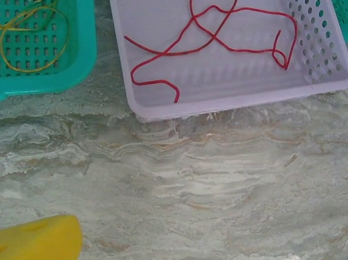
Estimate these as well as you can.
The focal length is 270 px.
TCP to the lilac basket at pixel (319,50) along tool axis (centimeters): 29.0
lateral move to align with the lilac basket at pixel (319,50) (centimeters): 13.3 to the right
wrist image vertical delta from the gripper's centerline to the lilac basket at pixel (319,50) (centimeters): 1.2 up
